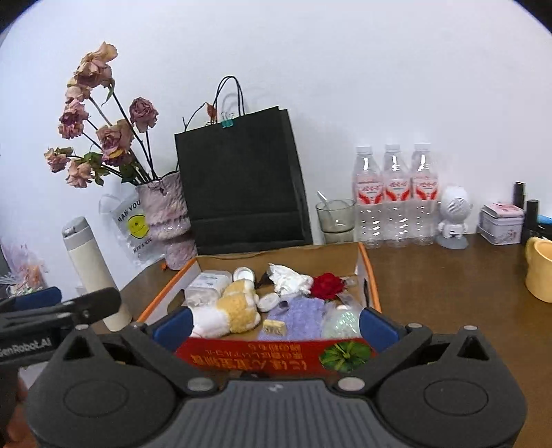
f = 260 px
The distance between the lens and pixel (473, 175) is 18 inches.
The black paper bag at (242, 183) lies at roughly 19 inches from the camera.
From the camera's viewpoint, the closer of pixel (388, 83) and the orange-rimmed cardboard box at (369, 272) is the orange-rimmed cardboard box at (369, 272).
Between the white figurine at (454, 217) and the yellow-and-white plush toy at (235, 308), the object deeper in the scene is the white figurine.
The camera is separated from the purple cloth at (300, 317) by 14 inches.
